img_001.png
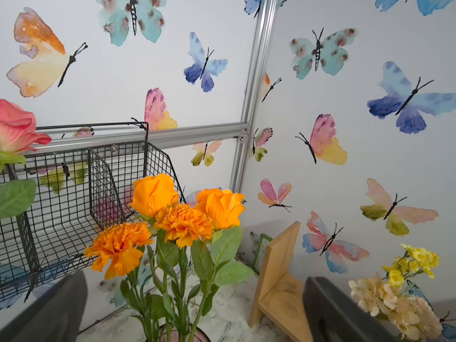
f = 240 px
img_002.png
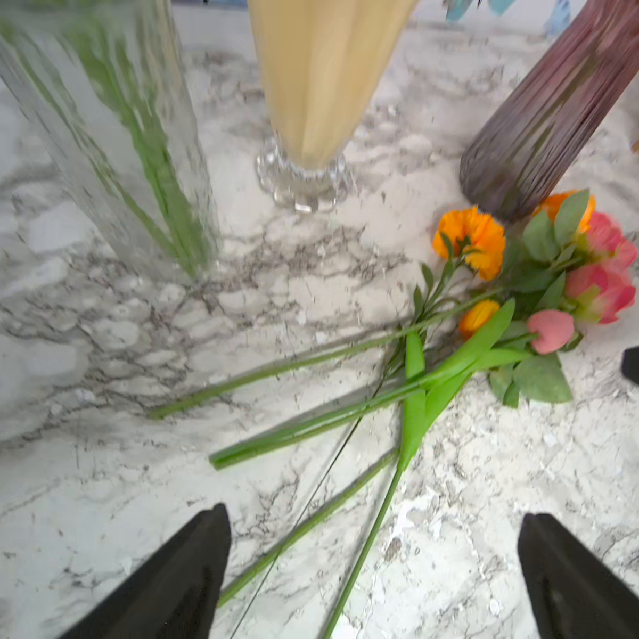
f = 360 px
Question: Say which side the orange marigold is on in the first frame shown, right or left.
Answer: left

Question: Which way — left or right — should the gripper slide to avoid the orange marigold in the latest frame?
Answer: left

